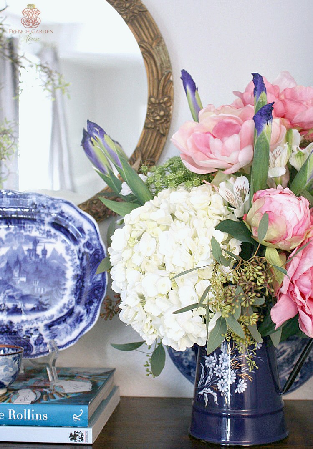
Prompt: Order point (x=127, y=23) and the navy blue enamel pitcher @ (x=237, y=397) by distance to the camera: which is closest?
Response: The navy blue enamel pitcher @ (x=237, y=397).

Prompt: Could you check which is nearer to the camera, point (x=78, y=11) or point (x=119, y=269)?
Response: Point (x=119, y=269).

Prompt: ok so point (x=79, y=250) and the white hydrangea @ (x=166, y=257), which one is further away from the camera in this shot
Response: Point (x=79, y=250).

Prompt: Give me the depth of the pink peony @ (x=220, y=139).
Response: 843 millimeters.

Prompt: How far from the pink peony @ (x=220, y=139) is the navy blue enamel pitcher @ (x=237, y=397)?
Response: 328 millimeters.

